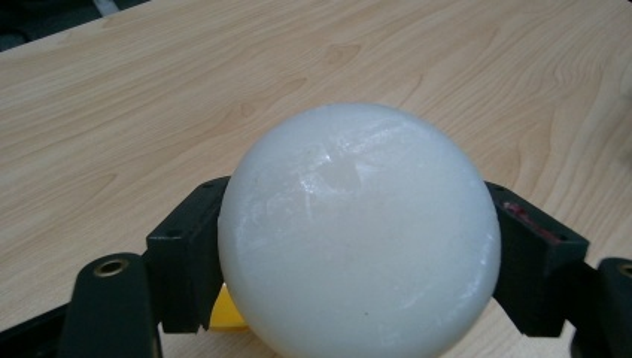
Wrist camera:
> Determine the distance from the point at (252,290) to the point at (503,282). (Unit: cm)
It comes to 6.1cm.
> How far back from the lens is the white ball near (358,230), in cm?
It's about 6.6cm away.
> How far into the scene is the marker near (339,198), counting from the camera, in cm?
I can't spot any marker.
